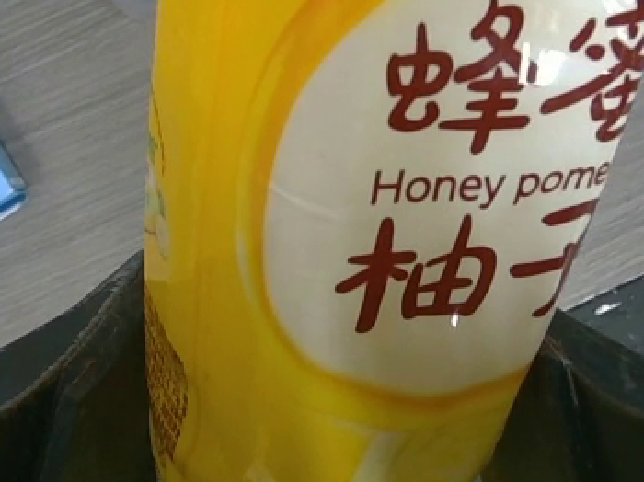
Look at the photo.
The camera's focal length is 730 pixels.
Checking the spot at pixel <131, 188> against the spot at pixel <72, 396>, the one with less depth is the spot at pixel <72, 396>.
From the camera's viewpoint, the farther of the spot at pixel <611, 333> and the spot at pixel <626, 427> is the spot at pixel <611, 333>.
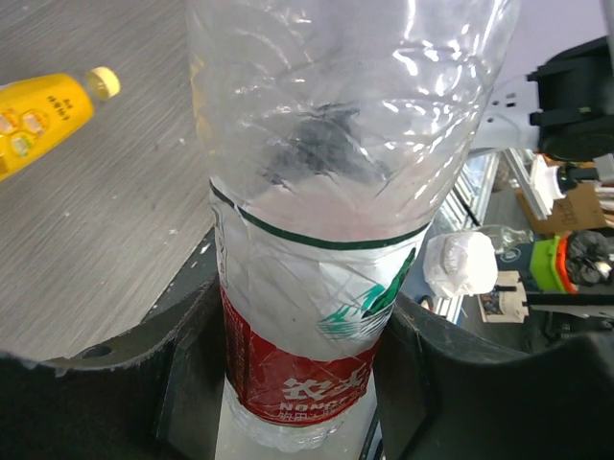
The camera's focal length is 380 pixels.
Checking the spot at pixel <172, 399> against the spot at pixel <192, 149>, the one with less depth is the spot at pixel <172, 399>.
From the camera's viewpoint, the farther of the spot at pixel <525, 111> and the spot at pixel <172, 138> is the spot at pixel <172, 138>.
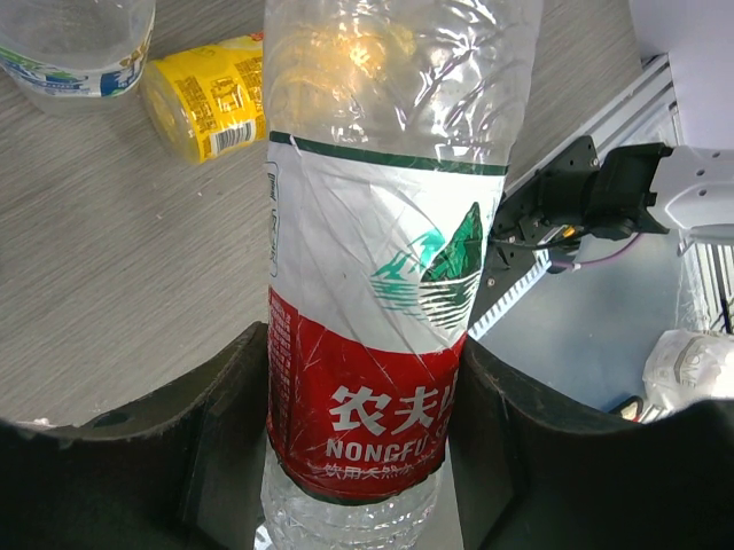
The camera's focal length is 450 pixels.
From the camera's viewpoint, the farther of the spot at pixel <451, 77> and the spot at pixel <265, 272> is the spot at pixel <265, 272>.
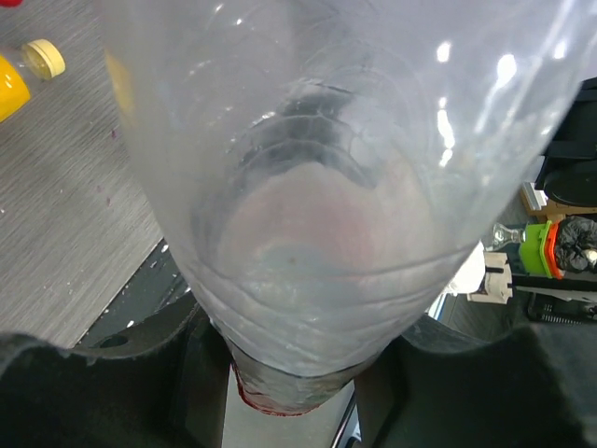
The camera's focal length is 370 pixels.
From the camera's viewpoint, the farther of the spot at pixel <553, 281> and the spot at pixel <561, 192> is the spot at pixel <553, 281>.
